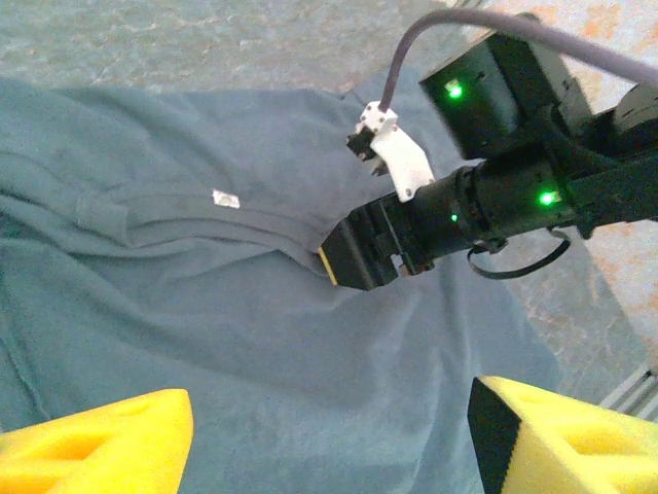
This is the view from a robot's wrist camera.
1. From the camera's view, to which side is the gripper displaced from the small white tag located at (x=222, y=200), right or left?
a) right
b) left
a
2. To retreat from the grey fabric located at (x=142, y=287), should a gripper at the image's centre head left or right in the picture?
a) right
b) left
a
